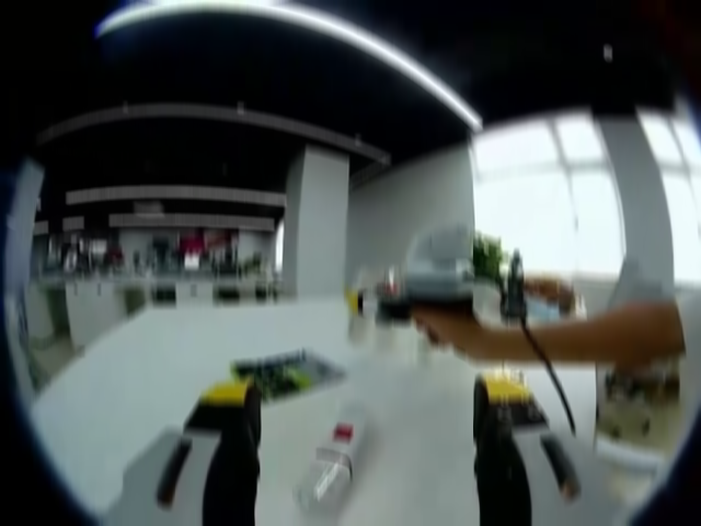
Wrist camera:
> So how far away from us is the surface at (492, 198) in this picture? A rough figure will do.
The surface at (492, 198) sits about 2.1 m away.
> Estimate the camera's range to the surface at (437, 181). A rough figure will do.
It's about 2.7 m away.
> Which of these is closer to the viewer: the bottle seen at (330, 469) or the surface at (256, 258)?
I'd say the bottle seen at (330, 469).
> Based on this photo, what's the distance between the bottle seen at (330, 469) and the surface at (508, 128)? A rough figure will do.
About 3.0 m.
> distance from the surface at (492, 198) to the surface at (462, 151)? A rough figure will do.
Straight line: 0.7 m.
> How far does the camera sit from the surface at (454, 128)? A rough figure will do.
It's roughly 2.4 m from the lens.
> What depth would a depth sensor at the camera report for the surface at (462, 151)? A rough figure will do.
Estimated at 2.3 m.
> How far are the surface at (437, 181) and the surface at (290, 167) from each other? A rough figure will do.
Around 2.1 m, point to point.
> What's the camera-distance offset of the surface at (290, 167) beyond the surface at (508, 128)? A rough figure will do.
Around 1.3 m deeper.
